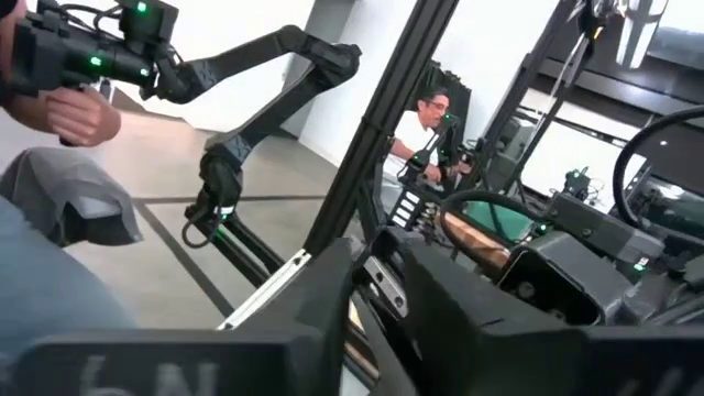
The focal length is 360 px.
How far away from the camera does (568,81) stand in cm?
208.7

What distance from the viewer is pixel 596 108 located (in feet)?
11.127

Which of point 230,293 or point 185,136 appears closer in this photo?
point 230,293

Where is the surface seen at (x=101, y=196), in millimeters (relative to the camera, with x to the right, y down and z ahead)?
(-472, 3, 673)

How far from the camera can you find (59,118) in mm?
410

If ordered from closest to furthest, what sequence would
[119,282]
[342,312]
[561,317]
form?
[342,312], [561,317], [119,282]

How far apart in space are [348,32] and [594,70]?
2.667 m

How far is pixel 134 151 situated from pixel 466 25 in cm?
304.6

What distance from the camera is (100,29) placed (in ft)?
1.411

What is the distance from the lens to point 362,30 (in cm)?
424.5

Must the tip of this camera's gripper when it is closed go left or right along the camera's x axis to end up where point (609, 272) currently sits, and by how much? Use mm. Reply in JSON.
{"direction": "right", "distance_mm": 117}

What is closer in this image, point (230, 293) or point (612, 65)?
point (230, 293)

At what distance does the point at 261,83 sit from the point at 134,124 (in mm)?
1247

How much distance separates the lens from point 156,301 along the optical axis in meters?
1.563

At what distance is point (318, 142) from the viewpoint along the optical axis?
15.137ft

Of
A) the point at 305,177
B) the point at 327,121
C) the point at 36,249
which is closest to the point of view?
the point at 36,249

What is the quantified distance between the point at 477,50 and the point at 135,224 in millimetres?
3295

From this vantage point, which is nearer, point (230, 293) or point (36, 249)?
point (36, 249)

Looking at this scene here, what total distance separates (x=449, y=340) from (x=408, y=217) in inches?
65.70

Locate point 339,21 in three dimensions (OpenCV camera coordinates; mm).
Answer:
(-125, -2070, 4249)

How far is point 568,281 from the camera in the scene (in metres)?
0.166

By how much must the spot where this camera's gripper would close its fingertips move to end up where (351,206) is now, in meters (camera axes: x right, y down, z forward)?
(-0.009, -0.004, 0.353)

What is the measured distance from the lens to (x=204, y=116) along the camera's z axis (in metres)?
3.653

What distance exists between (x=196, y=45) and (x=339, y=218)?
10.447ft

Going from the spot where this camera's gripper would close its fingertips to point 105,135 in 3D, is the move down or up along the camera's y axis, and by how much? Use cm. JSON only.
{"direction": "up", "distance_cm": 9.2}

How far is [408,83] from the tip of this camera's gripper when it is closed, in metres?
0.347

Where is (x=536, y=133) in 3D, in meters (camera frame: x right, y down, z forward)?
(1.205, -0.396, 2.296)
